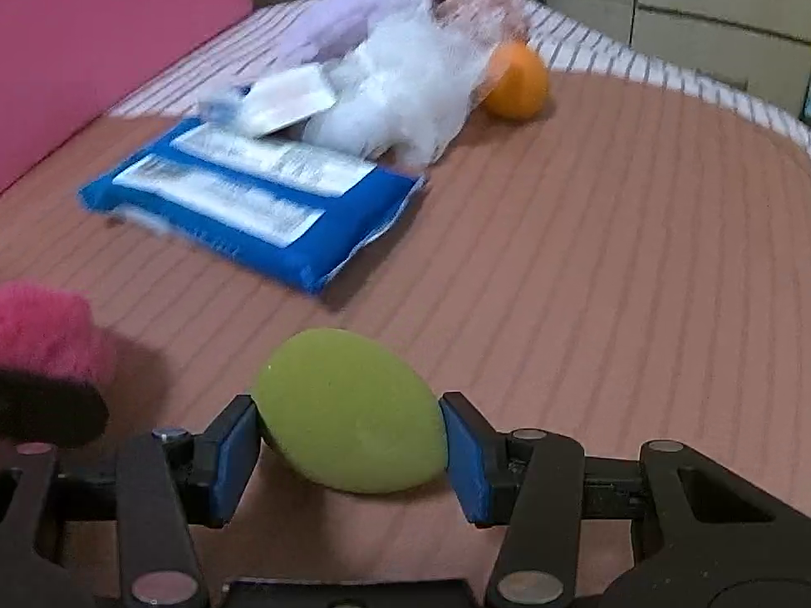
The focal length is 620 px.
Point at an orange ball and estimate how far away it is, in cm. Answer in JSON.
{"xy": [517, 82], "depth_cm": 28.6}
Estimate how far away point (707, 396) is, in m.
0.178
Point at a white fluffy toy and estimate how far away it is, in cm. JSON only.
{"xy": [405, 90], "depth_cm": 25.8}
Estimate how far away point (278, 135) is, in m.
0.280
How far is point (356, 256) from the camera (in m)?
0.238
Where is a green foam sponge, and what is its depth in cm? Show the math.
Location: (351, 414)
Edges: (281, 346), (419, 484)
Size in the image = √((419 − 281)² + (484 − 346)²) = 195 px
Physical size ≈ 4.5 cm
Distance = focal length × physical size ÷ size in the image = 620 × 4.5 ÷ 195 = 14.3 cm
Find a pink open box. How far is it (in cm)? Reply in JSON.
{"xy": [39, 41], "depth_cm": 28.9}
